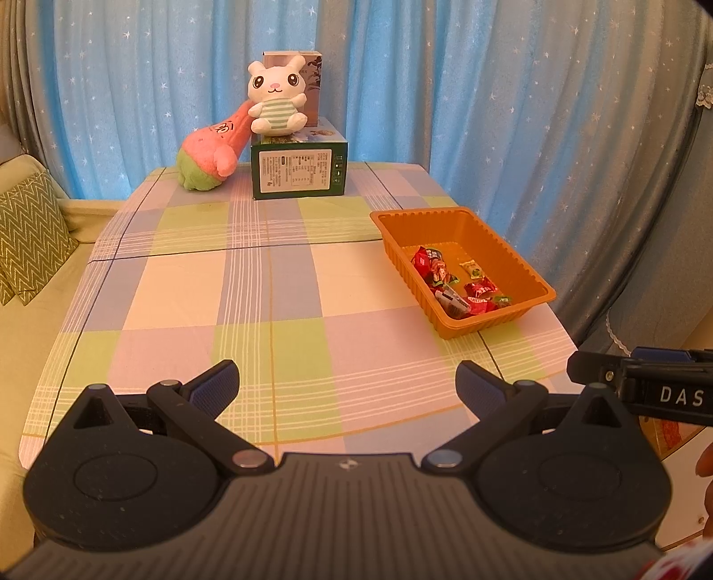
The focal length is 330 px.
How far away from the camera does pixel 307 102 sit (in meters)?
0.69

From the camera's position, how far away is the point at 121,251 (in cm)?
51.3

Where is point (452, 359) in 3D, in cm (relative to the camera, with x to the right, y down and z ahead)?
(13.8, 10.1, 41.3)

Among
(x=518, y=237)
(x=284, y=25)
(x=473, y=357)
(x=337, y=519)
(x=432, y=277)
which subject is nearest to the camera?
(x=337, y=519)

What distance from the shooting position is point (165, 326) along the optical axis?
0.41 metres

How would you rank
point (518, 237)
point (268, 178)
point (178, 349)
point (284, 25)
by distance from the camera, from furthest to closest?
point (518, 237) > point (284, 25) > point (268, 178) > point (178, 349)

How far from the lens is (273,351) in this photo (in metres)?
0.40

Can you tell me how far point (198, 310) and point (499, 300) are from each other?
452 mm

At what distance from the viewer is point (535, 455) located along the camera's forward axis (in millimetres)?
54

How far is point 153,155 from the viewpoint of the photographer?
100.8 cm

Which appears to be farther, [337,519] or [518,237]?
[518,237]

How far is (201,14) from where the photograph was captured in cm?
66.9

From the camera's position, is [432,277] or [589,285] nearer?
[432,277]

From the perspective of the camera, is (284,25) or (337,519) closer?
(337,519)

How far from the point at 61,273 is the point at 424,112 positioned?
1.36 meters

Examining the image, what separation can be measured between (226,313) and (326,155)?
39.8 cm

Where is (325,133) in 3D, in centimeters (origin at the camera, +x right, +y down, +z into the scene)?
(-4.9, -33.1, 69.2)

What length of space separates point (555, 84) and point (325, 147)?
0.79m

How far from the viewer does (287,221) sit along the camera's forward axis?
62.6cm

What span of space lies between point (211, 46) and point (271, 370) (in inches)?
37.82

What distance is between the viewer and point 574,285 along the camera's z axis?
1.11 m

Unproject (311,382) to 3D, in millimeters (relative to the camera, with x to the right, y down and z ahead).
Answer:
(-41, 116, 372)

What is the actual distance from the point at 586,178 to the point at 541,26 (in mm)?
553
